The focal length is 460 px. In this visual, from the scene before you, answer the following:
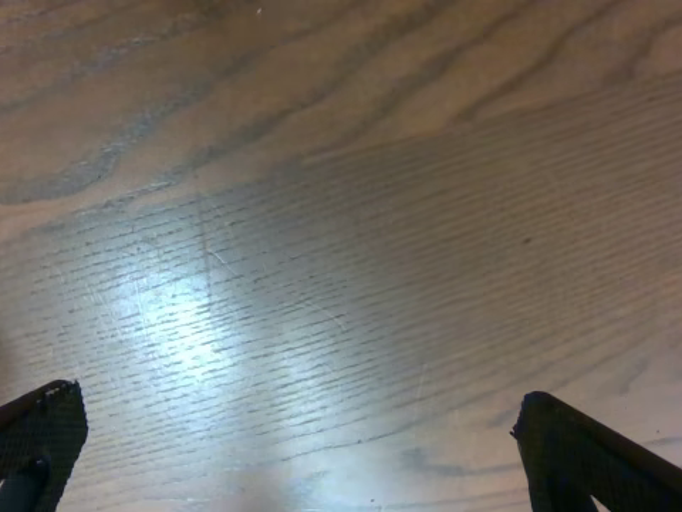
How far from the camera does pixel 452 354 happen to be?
25.2 centimetres

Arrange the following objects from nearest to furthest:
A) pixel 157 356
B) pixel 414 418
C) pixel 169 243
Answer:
pixel 169 243 < pixel 157 356 < pixel 414 418

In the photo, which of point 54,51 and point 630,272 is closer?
point 54,51

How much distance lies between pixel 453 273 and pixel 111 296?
6.43 inches

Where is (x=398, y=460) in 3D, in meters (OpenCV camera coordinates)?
(0.033, 0.122, 0.279)

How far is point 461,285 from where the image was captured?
0.234 meters

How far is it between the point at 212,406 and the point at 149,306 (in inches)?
2.63

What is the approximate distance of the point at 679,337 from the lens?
10.77 inches

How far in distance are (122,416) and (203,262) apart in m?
0.100

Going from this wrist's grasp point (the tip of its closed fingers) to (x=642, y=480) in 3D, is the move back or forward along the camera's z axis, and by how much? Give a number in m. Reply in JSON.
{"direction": "back", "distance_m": 0.028}

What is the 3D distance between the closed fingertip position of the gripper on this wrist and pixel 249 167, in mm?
125

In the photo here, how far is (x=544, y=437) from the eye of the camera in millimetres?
89

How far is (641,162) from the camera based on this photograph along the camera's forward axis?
0.224 metres

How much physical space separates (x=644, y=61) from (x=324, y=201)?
0.146 metres

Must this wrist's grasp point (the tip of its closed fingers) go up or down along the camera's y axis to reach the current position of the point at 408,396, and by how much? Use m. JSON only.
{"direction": "down", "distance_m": 0.043}

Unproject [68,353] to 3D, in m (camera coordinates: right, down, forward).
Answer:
(-0.133, 0.048, 0.213)

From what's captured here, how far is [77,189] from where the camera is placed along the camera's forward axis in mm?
183

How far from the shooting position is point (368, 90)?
188mm

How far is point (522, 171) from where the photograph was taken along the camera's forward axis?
215 millimetres

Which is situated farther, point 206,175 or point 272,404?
point 272,404

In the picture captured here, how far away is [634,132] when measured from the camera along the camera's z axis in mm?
217

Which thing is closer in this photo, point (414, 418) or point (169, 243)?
point (169, 243)

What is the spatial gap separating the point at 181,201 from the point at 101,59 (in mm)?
62

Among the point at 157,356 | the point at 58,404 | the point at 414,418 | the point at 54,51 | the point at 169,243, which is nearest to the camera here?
the point at 58,404

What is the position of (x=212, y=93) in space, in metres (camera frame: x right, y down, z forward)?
(-0.051, -0.064, 0.178)

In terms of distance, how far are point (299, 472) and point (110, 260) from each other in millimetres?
164

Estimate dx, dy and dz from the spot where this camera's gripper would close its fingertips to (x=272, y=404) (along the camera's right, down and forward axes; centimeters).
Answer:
(-2.8, 4.6, 15.1)
